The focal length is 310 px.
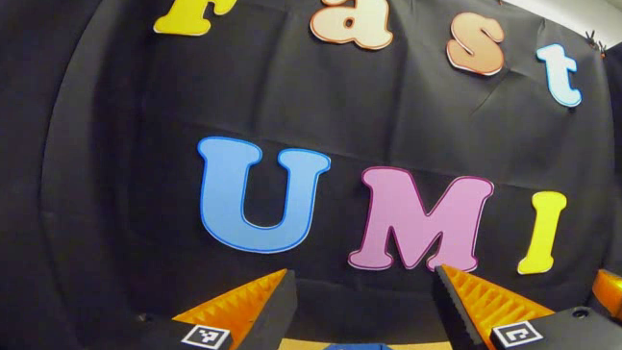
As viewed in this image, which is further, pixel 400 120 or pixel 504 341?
pixel 400 120

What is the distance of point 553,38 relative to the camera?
760 millimetres

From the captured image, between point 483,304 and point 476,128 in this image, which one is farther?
point 476,128

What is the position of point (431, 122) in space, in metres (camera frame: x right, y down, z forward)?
(0.302, -0.147, 0.721)

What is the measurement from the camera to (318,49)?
74.0cm

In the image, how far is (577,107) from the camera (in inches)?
28.72

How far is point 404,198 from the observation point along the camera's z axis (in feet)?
2.354

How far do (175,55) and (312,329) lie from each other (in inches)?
37.21

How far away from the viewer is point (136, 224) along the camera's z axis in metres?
0.768

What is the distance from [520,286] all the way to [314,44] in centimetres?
99.2

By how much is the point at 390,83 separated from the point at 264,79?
1.063ft

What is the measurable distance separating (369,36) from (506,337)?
33.00 inches

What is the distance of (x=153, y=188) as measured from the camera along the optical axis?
2.499ft

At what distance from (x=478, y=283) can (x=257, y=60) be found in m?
0.762

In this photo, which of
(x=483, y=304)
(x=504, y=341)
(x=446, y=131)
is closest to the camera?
(x=504, y=341)

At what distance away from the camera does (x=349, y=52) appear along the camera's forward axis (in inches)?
29.12

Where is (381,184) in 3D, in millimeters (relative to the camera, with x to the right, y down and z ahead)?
(166, 27, 721)

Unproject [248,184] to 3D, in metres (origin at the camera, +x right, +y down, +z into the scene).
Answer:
(-0.156, 0.028, 0.755)

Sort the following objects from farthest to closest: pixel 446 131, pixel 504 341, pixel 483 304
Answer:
pixel 446 131 > pixel 483 304 > pixel 504 341

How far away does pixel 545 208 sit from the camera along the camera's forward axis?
0.704 m

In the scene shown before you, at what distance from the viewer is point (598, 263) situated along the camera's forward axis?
2.283ft

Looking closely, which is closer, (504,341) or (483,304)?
(504,341)

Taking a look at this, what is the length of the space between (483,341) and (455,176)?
2.336 feet
